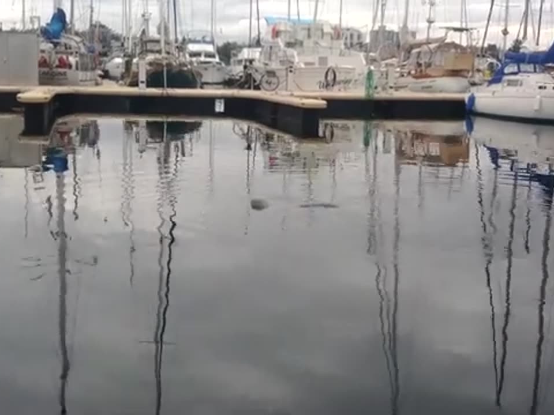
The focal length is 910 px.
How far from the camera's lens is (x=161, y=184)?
45.9 feet

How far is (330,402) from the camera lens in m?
5.63

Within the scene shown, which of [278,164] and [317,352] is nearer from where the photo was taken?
[317,352]

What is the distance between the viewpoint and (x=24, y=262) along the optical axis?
28.9 feet

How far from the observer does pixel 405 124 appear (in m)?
28.3

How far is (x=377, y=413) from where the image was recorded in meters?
5.49

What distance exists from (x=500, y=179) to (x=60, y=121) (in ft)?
44.9

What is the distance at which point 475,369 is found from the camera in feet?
20.4

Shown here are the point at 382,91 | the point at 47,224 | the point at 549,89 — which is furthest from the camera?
the point at 382,91

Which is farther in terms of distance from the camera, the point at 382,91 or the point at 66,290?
the point at 382,91

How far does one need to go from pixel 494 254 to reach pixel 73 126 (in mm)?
16067

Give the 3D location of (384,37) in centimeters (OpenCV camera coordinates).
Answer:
(627, -989, 5275)

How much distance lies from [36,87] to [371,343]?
23.7 metres

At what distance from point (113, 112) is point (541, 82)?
13719 mm

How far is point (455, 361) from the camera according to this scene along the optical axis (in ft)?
21.0

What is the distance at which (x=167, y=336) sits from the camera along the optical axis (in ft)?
22.1

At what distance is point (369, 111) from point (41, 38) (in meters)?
15.2

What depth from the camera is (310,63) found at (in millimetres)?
38612

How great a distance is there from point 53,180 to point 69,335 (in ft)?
24.8

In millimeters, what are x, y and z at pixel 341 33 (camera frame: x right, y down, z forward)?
(3145, -8455, 43906)

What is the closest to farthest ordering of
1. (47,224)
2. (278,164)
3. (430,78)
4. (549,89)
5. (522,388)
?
(522,388), (47,224), (278,164), (549,89), (430,78)

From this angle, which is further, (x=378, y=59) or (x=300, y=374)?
(x=378, y=59)

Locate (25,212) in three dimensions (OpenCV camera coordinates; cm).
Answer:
(-309, 7, 1120)
